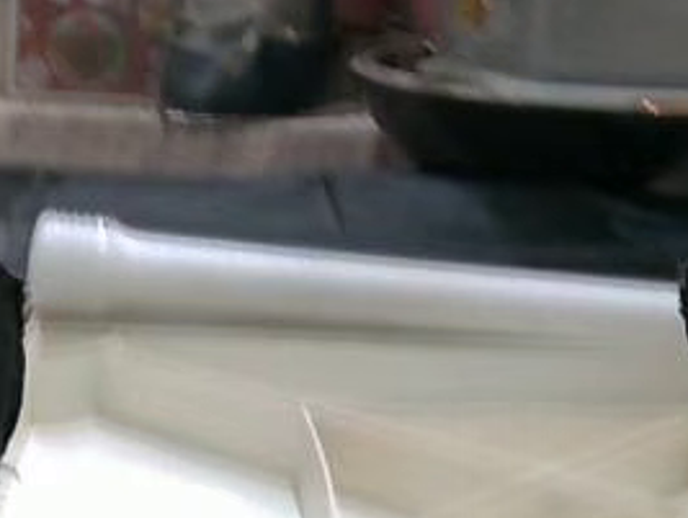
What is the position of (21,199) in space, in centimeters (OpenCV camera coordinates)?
(-24.4, -4.5, 77.7)

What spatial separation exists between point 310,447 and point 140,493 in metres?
0.066

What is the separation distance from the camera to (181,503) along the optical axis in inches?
14.89

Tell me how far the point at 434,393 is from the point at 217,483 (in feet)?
0.361

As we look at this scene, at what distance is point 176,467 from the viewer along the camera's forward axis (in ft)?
1.318

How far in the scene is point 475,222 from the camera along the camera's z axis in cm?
79.7

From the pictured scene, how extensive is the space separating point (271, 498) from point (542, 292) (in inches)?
6.76

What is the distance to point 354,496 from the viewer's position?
0.387 meters

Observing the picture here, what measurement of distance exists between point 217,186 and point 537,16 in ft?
0.967

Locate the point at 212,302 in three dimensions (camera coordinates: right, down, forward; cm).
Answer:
(-6.0, 2.0, 47.6)

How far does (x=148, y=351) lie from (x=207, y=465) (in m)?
0.071

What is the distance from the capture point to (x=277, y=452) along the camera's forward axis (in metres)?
0.408

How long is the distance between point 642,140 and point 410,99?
19.6 centimetres

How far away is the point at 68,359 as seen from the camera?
0.446m

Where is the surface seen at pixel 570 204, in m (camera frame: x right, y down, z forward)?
(0.181, -0.044, 0.859)

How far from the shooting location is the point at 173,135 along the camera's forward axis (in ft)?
3.800

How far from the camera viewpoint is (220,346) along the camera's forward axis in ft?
1.534

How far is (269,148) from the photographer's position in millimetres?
1177
